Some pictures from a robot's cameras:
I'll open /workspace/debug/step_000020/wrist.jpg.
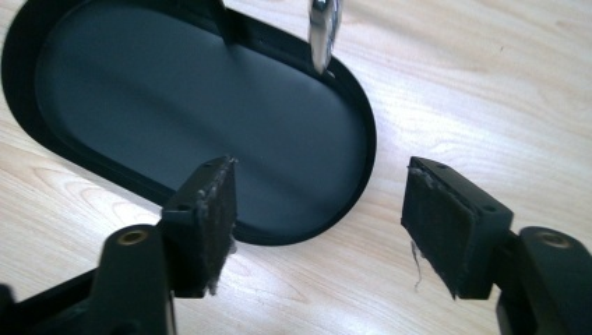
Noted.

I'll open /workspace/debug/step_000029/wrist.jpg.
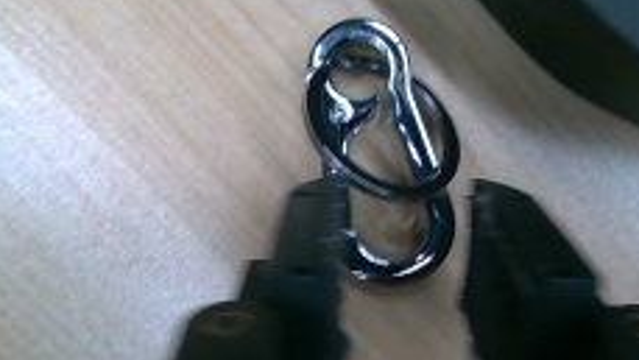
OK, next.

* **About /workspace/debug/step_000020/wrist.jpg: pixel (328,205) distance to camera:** 24.3cm.
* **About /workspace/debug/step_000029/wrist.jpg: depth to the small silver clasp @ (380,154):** 11.9cm.
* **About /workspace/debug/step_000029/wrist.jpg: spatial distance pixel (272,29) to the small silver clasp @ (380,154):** 3.2cm.
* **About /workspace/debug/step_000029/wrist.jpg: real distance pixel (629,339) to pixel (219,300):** 7.7cm.
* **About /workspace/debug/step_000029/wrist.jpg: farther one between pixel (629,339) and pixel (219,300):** Pixel (219,300).
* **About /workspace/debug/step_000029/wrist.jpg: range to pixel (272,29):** 11.8cm.
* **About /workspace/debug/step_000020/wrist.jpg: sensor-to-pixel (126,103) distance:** 25.6cm.
